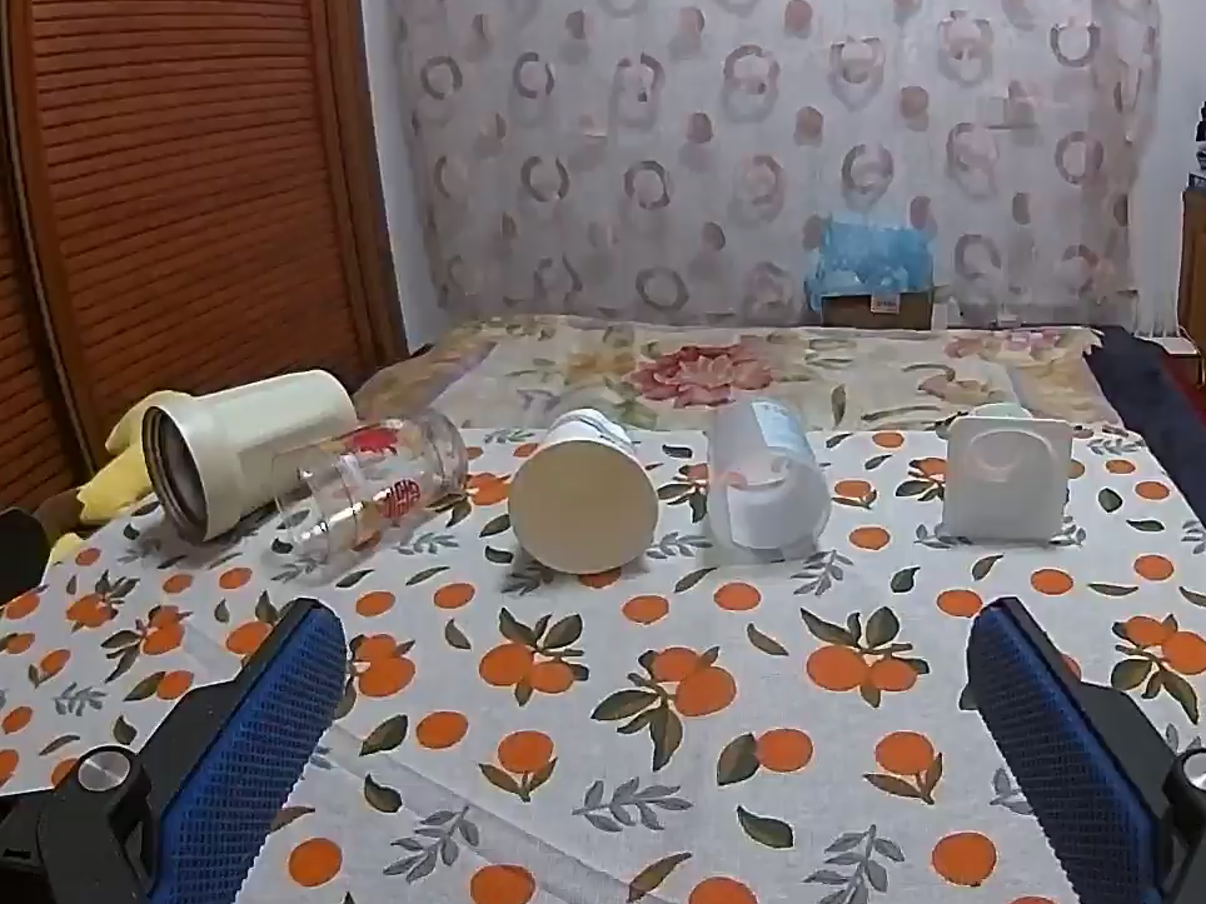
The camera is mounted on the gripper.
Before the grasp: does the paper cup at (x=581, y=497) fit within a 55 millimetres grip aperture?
no
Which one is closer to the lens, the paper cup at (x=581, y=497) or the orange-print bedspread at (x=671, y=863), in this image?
the orange-print bedspread
